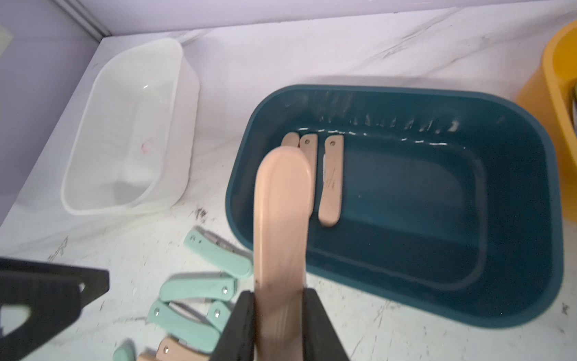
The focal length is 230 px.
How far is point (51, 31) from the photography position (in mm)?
433

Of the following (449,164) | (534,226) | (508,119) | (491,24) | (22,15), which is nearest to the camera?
(534,226)

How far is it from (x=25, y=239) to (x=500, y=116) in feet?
2.153

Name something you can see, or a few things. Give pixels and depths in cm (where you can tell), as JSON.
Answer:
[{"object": "loose mint knives", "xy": [218, 251], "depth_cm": 27.0}, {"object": "blue box", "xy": [414, 290]}, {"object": "table", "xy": [395, 56], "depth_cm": 30.5}, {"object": "pink knife", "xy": [284, 201], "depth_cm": 9.2}]

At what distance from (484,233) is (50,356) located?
0.515 meters

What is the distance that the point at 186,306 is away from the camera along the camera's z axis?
10.52 inches

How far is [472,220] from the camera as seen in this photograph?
8.89 inches

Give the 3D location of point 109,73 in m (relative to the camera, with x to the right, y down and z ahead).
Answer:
(-0.289, -0.160, 0.350)

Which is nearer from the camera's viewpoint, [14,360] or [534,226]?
[14,360]

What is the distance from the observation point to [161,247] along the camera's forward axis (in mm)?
300

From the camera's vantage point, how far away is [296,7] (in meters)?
0.360

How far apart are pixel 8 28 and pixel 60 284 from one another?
23.23 inches

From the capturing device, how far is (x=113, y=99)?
361 millimetres

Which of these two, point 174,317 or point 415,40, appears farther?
point 415,40

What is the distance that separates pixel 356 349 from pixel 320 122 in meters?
0.223

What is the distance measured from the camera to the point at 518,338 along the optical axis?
0.202 metres

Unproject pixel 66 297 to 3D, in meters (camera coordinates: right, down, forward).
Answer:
(-0.086, 0.042, 0.085)

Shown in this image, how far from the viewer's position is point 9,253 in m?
0.365
